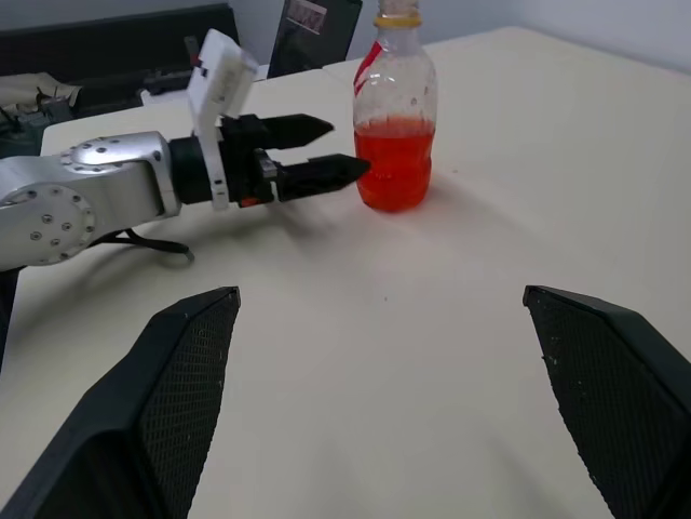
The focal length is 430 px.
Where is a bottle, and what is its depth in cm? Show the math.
Pixel: (394, 112)
Edge pixels: (354, 105), (436, 105)
Apparent span = 436 − 354 = 82 px
Physical span ≈ 6.0 cm
Distance from the camera = focal length × physical span ÷ apparent span = 430 × 6.0 ÷ 82 = 31.5 cm
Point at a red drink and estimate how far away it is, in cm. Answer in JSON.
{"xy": [396, 143], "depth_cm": 30.9}
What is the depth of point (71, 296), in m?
0.297
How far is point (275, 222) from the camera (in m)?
0.347
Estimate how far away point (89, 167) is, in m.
0.266
